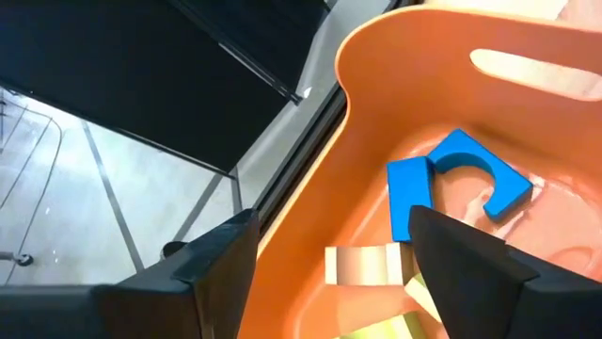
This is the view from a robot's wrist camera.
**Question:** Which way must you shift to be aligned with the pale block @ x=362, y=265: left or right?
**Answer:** right

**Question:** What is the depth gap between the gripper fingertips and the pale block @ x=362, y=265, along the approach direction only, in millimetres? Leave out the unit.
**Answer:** 93

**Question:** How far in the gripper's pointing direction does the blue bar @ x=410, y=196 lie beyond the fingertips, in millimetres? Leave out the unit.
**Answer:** 102

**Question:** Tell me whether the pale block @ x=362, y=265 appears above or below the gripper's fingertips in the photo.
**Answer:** below

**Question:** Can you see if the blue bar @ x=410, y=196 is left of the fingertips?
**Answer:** no

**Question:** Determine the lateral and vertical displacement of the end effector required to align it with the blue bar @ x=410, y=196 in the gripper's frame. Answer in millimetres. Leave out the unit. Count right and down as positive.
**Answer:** [66, 35]

